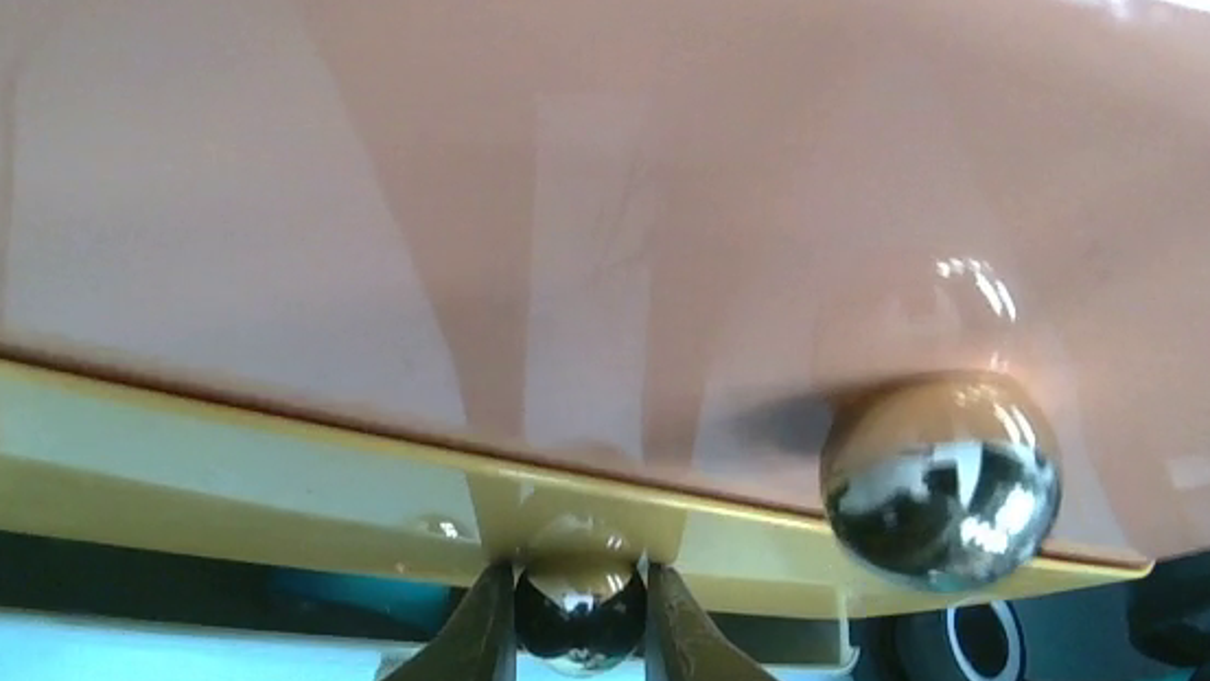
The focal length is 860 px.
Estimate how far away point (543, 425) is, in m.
0.090
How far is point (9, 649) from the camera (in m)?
0.207
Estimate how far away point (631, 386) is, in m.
0.081
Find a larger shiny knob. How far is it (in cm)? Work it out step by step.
Pixel: (939, 478)
Opposite edges: (934, 375), (945, 589)
Apparent size = sqrt((945 - 934)**2 + (589 - 375)**2) = 214 px
Actual size ~ 2.0 cm
Distance = focal length * actual size / apparent size = 860 * 2.0 / 214 = 8.0 cm
